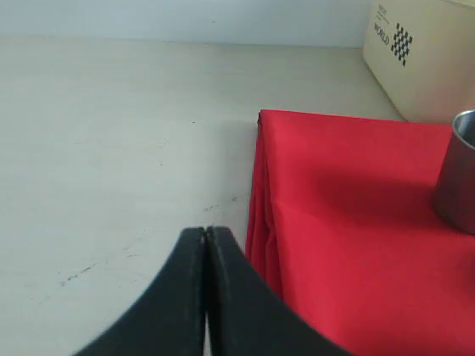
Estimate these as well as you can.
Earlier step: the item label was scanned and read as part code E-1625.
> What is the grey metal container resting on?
On the red cloth.
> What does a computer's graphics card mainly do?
It processes and produces the images shown on the screen.
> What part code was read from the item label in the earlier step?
The part code read from the label was E-1625.
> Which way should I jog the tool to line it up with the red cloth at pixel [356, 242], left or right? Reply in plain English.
My answer: right.
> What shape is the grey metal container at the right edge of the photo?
It is round, like a cup or cylinder.
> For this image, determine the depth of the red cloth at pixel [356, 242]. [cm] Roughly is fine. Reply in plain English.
I'd estimate 32 cm.
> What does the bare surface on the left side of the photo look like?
It is a pale grey, flat tabletop with a few small marks on it.
